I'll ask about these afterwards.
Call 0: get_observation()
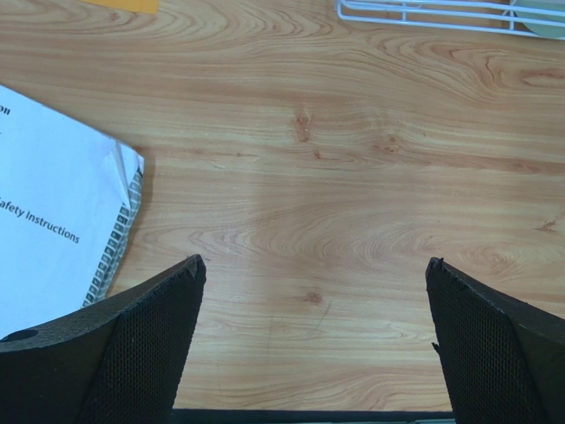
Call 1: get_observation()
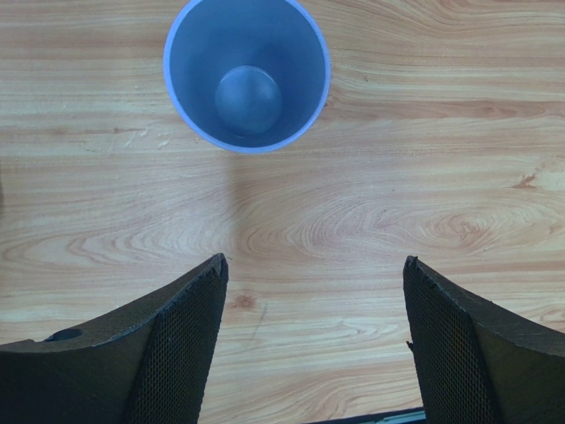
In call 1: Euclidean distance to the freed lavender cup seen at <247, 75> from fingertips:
0.184 meters
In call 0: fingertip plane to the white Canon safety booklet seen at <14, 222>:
0.131 meters
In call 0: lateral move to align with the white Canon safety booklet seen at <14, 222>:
left by 0.273 meters
